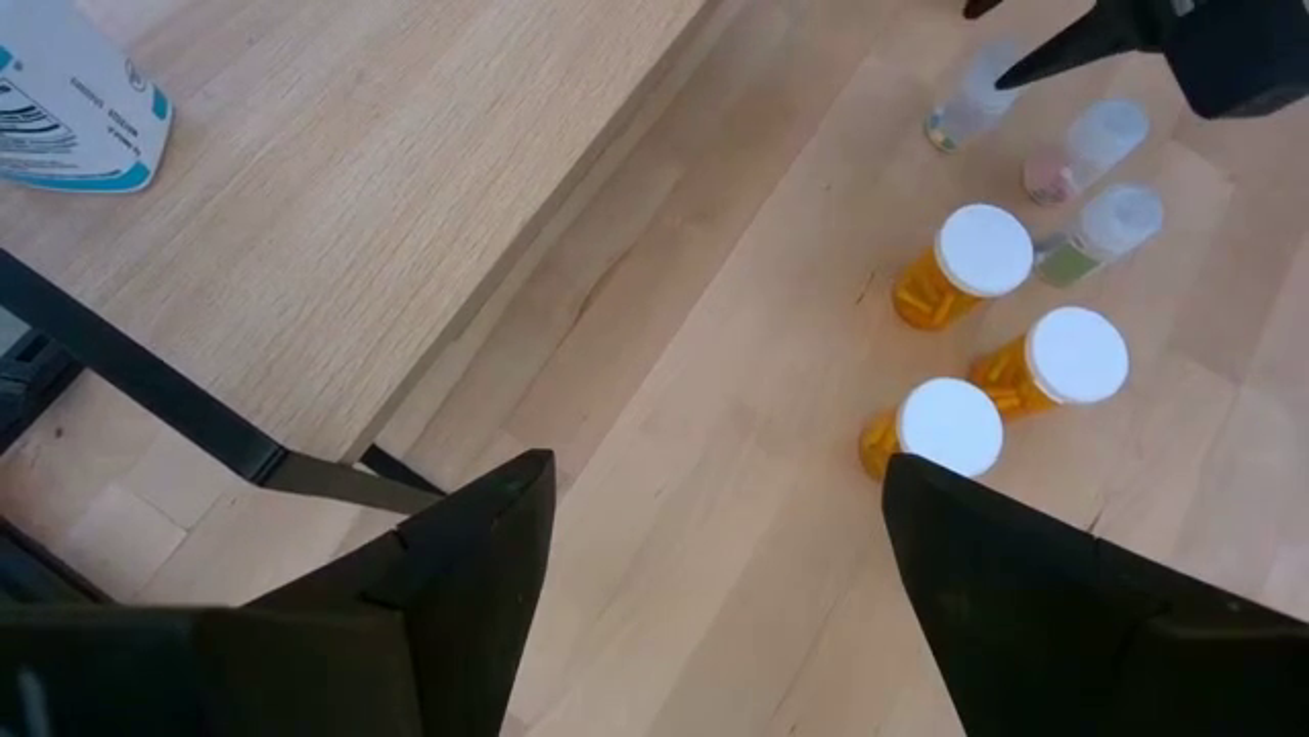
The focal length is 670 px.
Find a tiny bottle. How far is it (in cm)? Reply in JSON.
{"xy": [1115, 224], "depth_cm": 32.1}
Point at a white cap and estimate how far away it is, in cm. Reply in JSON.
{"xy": [948, 422], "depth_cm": 27.7}
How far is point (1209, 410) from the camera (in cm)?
35.7
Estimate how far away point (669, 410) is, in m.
0.34
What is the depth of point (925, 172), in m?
0.38
